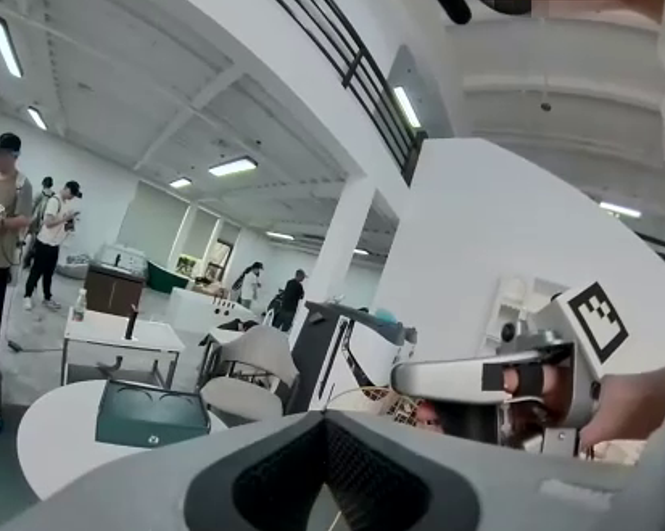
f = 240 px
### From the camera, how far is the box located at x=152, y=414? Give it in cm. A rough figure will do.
40 cm

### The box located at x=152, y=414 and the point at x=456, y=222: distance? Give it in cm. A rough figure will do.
305 cm

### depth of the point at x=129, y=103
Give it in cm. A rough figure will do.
236 cm

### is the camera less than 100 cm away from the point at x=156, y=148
no

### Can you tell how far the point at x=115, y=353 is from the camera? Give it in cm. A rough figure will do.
102 cm

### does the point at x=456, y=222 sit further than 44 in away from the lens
yes

